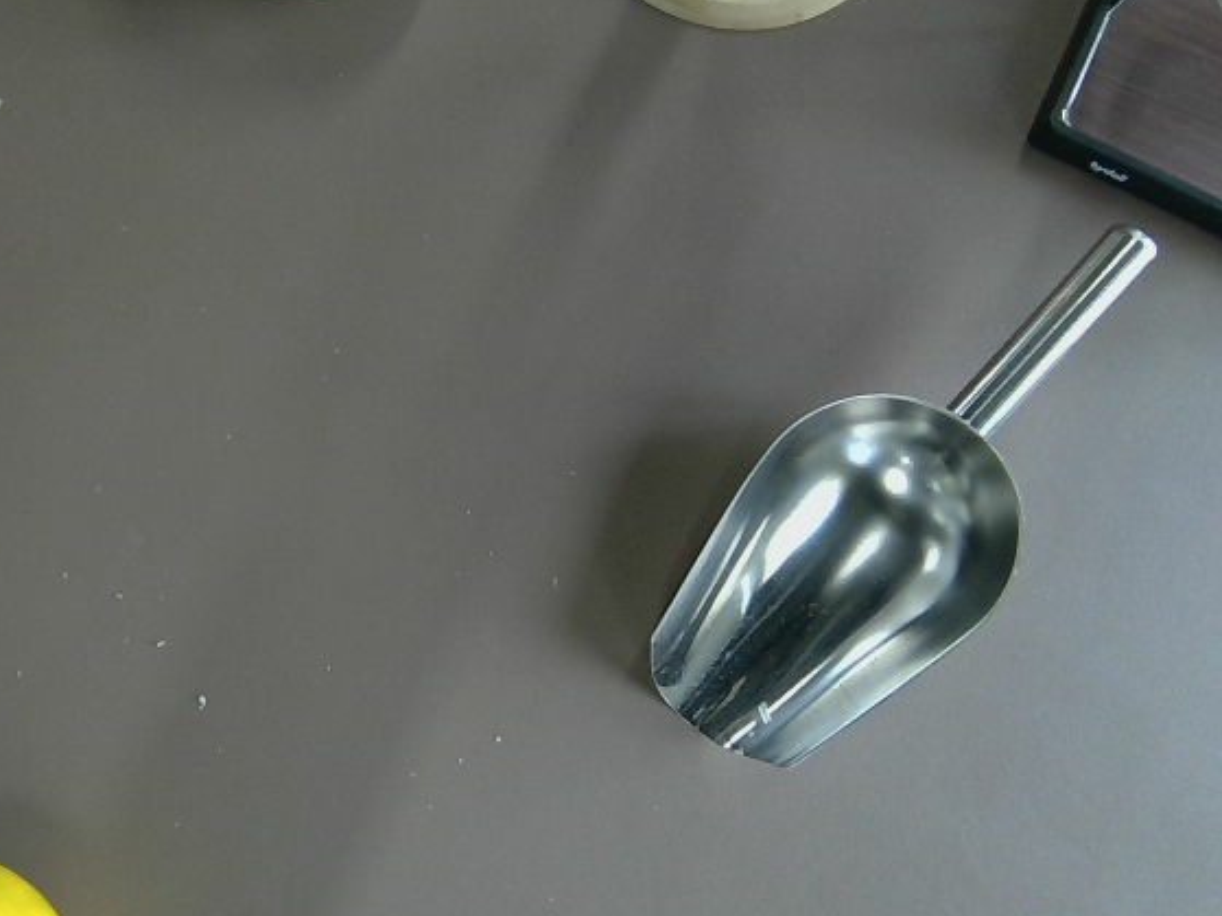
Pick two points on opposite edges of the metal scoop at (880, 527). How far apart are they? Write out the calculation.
Physical span ≈ 23.8 cm
Edge pixels: (688, 720), (1155, 253)
Span in the image = √((1155 − 688)² + (720 − 253)²) = 660 px
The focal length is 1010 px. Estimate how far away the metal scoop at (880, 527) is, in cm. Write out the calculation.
Depth = focal length × physical span ÷ span in the image = 1010 × 23.8 ÷ 660 = 36.4 cm
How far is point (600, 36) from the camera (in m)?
0.425
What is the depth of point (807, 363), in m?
0.409
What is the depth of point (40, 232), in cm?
40.6
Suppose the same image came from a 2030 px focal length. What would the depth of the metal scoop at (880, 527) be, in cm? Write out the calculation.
Depth = focal length × physical span ÷ span in the image = 2030 × 23.8 ÷ 660 = 73.2 cm
